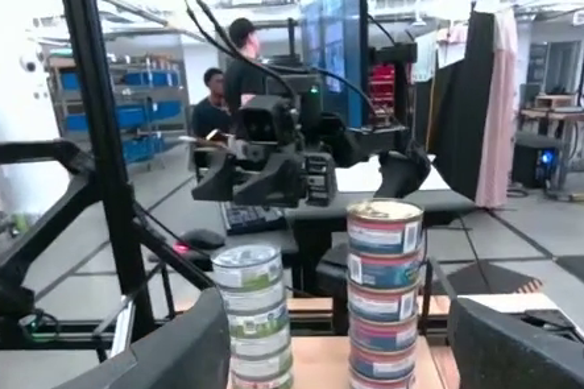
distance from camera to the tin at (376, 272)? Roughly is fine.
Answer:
18 in
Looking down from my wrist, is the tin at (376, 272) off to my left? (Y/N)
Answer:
N
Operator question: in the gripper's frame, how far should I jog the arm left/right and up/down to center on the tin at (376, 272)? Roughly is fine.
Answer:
3 in right, 5 in down
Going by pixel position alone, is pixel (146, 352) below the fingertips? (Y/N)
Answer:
Y
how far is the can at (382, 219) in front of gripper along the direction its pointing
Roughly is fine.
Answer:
13 in
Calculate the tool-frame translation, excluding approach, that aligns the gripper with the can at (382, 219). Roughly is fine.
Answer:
3 in right, 3 in down
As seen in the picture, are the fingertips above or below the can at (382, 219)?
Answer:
below
